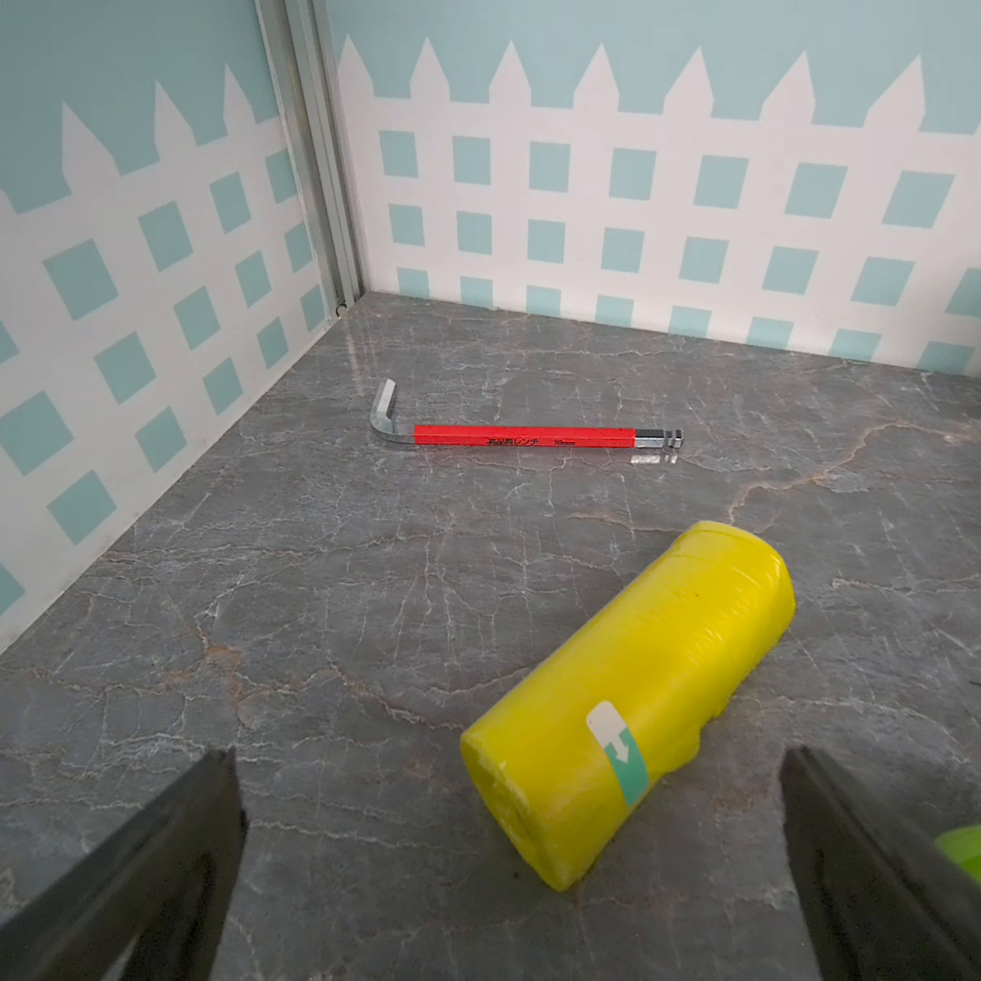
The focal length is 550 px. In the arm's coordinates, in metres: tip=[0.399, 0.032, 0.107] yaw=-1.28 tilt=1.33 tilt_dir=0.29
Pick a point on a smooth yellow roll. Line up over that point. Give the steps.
Smooth yellow roll: pixel (597, 723)
Spot straight below the gripper: (507, 940)
Error right in the image: about 0.027 m
Error up in the image: about 0.038 m
Image right, in the arm's axes = (cos(yaw), sin(yaw)) = (cos(-1.28), sin(-1.28)) = (0.287, -0.958)
Image up, in the arm's axes = (-sin(yaw), cos(yaw)) = (0.958, 0.287)
Move = error right * image right + error up * image up = 0.027 * (0.287, -0.958) + 0.038 * (0.958, 0.287) = (0.044, -0.015) m
Goal = tip + move = (0.399, 0.032) + (0.044, -0.015) = (0.443, 0.017) m
Length of the move = sqrt(0.044^2 + (-0.015)^2) = 0.046 m
Lined up to begin with (within 0.02 m)? 0.046 >= 0.02, so no
